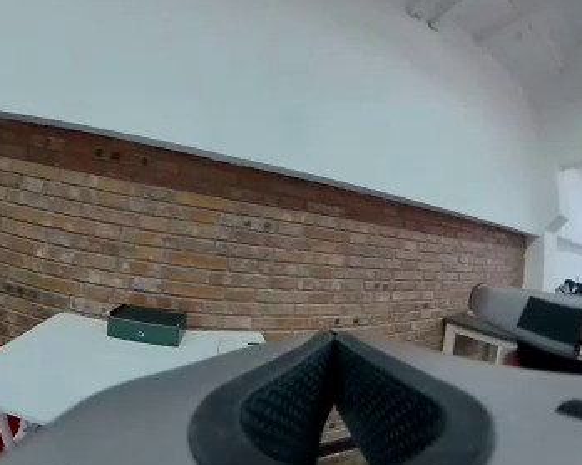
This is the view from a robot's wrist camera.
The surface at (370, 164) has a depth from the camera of 1123 mm.
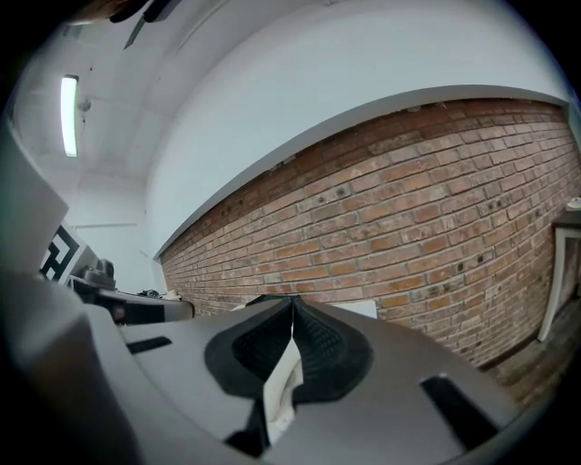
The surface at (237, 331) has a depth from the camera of 54 mm.
